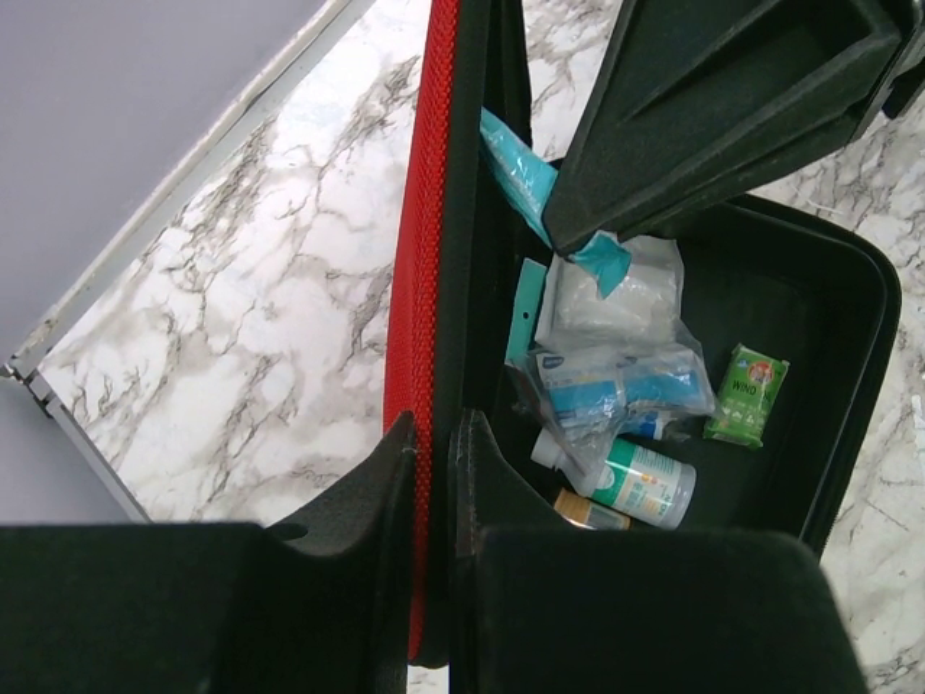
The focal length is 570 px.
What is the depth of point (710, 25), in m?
0.134
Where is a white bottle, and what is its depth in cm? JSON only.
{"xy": [646, 485], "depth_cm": 34.7}
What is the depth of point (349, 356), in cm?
45.2
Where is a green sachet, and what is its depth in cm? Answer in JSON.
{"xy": [753, 379], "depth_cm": 36.3}
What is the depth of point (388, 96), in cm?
48.2
